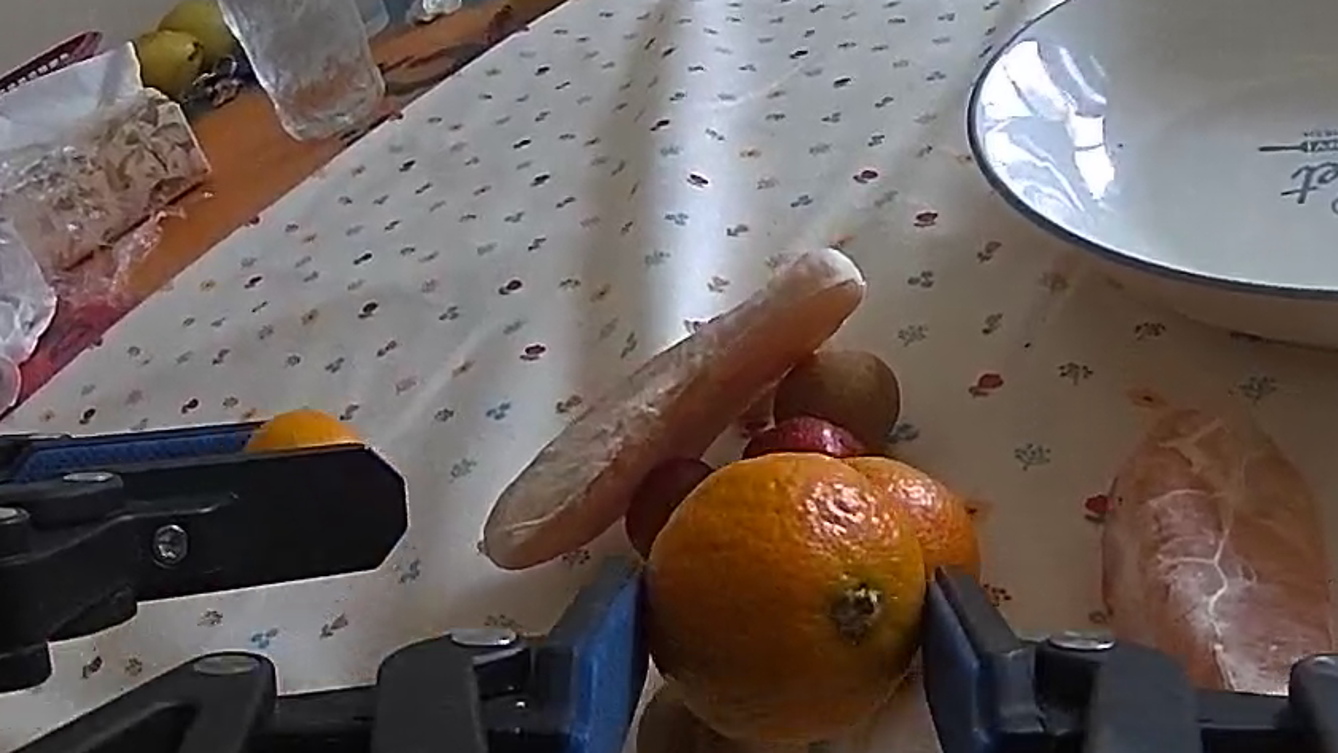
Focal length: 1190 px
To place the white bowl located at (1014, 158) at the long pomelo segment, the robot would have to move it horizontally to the left in the image.
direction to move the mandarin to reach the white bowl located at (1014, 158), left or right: right
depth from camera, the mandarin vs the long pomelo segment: closer
